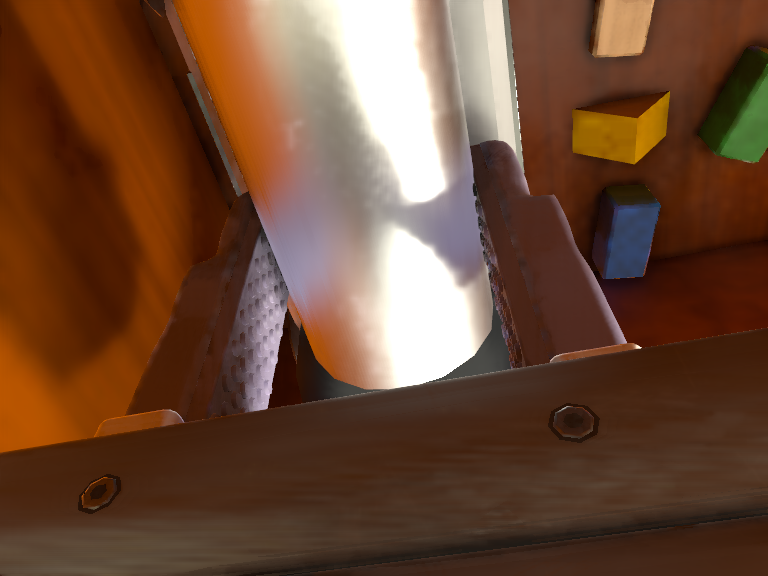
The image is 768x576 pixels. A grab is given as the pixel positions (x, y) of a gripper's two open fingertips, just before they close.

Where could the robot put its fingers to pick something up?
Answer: [[564, 232], [674, 214]]

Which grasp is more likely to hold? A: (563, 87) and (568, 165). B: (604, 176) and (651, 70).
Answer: B

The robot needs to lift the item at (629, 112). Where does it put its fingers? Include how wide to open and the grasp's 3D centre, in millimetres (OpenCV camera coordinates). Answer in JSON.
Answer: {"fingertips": [[621, 164], [625, 85]], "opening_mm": 53, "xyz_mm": [151, -102, 383]}

